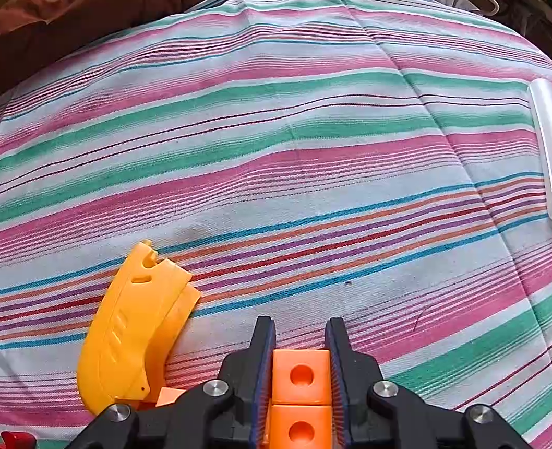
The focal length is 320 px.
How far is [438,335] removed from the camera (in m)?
0.119

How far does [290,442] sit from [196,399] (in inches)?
1.33

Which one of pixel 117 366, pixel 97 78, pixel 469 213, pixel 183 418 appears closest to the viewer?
pixel 183 418

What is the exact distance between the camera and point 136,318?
10.2cm

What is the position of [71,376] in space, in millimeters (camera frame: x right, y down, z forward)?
(-91, 64, 108)

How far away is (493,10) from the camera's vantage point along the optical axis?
0.534 meters

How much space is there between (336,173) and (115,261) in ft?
0.382

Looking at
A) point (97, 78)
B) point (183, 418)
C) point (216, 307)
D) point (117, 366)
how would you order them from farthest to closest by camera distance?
point (97, 78) → point (216, 307) → point (117, 366) → point (183, 418)

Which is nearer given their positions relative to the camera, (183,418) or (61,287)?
(183,418)

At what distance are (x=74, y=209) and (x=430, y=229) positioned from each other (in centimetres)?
18.6

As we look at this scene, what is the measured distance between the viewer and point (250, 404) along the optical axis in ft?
0.239

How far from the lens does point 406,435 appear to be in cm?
5.7

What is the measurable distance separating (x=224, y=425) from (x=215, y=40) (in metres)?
0.250

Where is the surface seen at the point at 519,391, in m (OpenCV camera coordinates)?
(0.113, 0.077, 0.102)

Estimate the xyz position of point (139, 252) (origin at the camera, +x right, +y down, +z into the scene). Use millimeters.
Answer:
(-53, 10, 116)

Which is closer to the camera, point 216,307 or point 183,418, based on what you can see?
point 183,418

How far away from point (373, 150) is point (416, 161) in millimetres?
26

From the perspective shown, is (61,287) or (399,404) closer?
(399,404)

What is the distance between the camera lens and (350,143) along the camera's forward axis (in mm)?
171

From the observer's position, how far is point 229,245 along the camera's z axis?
0.460 ft

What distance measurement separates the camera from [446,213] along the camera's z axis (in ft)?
0.494

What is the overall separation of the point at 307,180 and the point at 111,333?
112mm

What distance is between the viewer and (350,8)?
259mm
